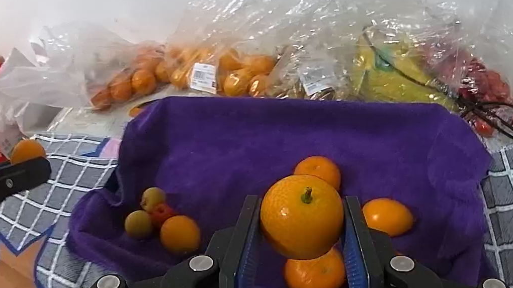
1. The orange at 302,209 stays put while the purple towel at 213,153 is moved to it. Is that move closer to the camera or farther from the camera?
closer
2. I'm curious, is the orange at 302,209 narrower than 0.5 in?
No.
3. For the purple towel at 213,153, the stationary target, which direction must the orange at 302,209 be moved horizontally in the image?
left
